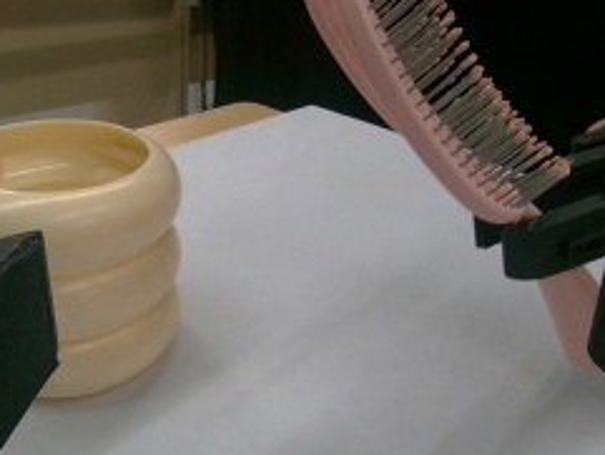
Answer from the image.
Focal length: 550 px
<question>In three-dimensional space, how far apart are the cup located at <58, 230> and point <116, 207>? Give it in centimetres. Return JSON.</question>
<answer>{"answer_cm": 2.3}</answer>
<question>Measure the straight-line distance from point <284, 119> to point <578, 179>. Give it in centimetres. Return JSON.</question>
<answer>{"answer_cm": 39.6}</answer>
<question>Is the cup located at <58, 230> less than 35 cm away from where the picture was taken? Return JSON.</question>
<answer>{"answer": true}</answer>
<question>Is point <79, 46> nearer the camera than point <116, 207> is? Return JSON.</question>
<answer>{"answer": false}</answer>
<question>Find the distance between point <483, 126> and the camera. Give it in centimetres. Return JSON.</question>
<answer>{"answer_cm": 19.0}</answer>
